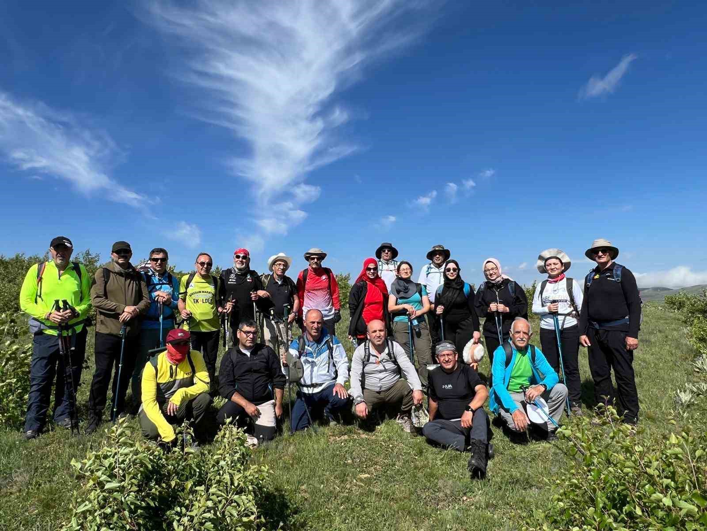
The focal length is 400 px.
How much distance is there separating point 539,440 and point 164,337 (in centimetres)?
663

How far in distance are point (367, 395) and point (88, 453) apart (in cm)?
476

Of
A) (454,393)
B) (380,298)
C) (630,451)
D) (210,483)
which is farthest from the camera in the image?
(380,298)

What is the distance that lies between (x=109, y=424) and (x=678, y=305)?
34845mm

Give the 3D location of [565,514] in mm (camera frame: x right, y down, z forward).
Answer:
(1320, 1548, 2473)

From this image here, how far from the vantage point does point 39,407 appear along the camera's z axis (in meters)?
6.07

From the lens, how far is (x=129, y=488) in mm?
2654

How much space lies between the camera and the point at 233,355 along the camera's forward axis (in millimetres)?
6574

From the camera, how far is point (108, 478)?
8.52 ft

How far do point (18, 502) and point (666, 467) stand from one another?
6186mm

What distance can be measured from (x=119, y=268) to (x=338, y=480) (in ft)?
16.1

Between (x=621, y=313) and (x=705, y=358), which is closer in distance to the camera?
(x=621, y=313)

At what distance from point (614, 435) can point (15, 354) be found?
8271 mm

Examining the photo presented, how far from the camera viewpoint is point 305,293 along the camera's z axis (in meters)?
8.33

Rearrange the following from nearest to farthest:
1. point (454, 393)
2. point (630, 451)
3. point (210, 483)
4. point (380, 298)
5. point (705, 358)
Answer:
point (630, 451), point (210, 483), point (454, 393), point (380, 298), point (705, 358)

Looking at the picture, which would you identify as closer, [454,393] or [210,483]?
[210,483]

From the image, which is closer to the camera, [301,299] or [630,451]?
[630,451]

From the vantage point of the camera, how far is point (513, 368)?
20.9ft

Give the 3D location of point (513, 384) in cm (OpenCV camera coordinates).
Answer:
(258, 192, 642)

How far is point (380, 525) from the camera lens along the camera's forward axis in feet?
14.0

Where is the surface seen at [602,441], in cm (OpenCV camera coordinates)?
(210, 148, 335)

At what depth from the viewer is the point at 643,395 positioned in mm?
8242

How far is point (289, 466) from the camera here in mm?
5406
